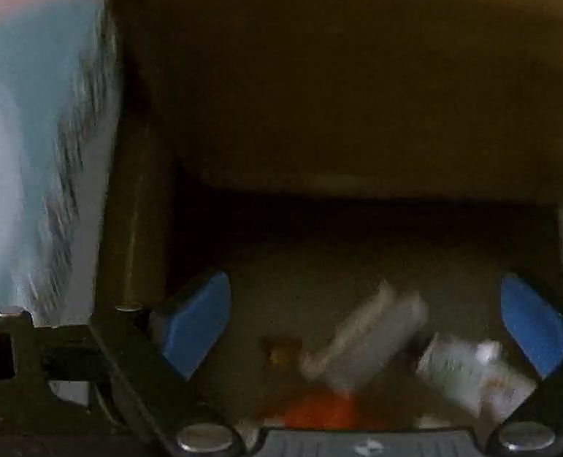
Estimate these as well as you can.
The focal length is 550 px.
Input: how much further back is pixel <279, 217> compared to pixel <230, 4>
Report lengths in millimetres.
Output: 405 mm.
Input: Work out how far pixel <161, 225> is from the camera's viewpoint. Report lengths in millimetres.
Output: 544 mm.
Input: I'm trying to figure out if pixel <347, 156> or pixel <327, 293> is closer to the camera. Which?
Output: Pixel <347, 156>.
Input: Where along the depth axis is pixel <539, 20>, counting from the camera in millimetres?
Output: 291 mm.
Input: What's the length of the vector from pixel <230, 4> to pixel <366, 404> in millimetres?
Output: 493 mm.
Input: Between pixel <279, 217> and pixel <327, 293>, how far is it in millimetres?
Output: 117 mm.
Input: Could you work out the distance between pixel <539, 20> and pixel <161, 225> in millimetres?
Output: 397 mm.
